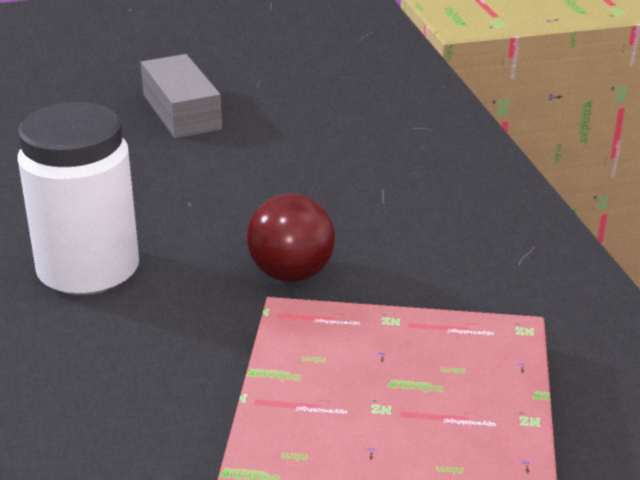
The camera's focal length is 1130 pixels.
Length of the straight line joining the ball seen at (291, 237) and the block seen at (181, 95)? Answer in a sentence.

They're about 24.7 cm apart.

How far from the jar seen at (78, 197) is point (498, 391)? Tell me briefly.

About 27.2 cm, straight-line.

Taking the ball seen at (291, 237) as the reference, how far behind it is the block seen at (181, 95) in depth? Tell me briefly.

Roughly 19.9 cm farther from the camera.

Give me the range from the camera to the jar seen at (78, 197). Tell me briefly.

Estimated at 67.6 cm.

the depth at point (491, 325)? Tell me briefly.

Depth: 66.0 cm.

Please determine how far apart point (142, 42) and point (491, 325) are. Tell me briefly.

Roughly 53.9 cm.

